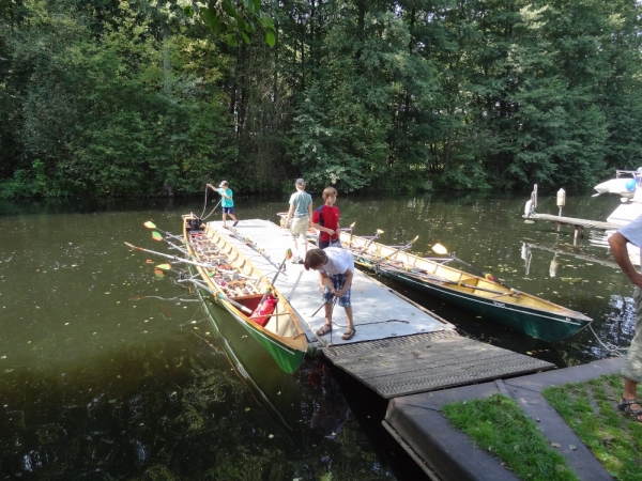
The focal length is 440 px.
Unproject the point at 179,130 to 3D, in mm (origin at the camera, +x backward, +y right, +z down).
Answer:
(-23781, -7579, -5863)

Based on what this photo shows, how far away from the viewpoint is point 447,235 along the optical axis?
52.0ft

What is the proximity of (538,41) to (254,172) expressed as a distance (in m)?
22.4

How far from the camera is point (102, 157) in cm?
2230

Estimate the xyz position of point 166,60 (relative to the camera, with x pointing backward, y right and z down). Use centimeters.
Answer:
(-2336, -812, -947)

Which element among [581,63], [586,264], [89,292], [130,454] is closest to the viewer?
[130,454]

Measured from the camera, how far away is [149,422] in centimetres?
497

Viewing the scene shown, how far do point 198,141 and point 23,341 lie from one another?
18.8 meters

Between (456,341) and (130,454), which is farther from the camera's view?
(456,341)

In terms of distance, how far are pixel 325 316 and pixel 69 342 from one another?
13.0ft

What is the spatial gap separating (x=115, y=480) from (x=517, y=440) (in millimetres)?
3635

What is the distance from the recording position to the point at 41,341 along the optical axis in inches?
267

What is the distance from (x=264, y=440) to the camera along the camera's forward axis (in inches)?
185

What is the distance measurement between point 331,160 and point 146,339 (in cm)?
2065

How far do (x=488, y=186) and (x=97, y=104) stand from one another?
25.9m

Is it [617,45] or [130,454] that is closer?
[130,454]

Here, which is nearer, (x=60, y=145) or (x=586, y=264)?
(x=586, y=264)

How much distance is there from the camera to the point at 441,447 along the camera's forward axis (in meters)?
3.72

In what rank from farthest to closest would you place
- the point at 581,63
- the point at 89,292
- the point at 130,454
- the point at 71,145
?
the point at 581,63 → the point at 71,145 → the point at 89,292 → the point at 130,454

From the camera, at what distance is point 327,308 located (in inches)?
245

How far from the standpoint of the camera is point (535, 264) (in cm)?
1228

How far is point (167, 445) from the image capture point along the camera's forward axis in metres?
4.62

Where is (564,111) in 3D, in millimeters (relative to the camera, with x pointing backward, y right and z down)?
(-31656, 17323, -9175)
